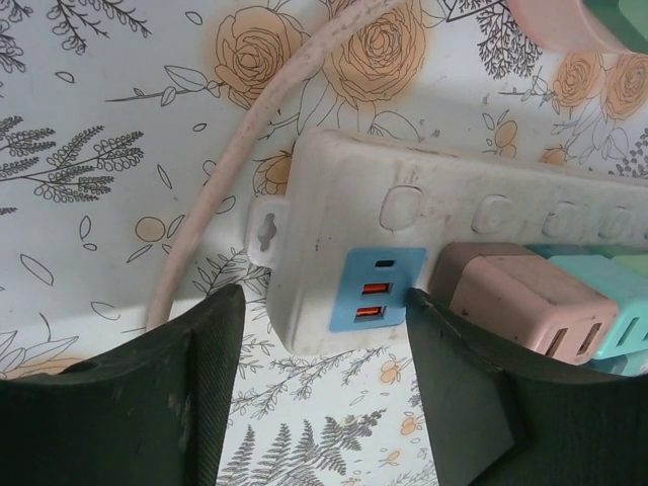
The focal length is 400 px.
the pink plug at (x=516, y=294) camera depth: 12.0 cm
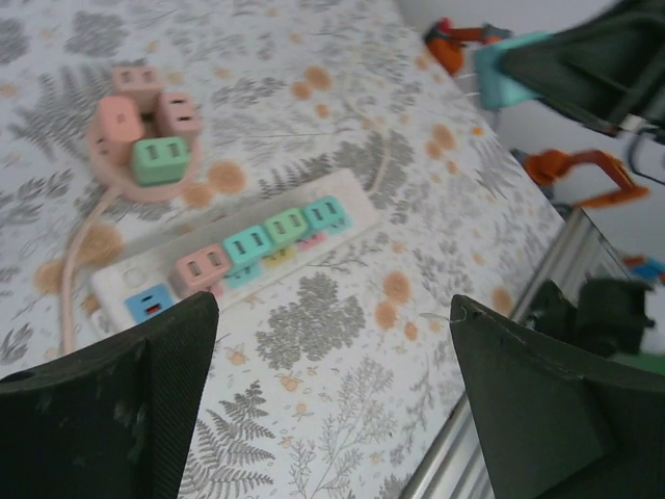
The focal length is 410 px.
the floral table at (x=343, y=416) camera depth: 41.5 cm
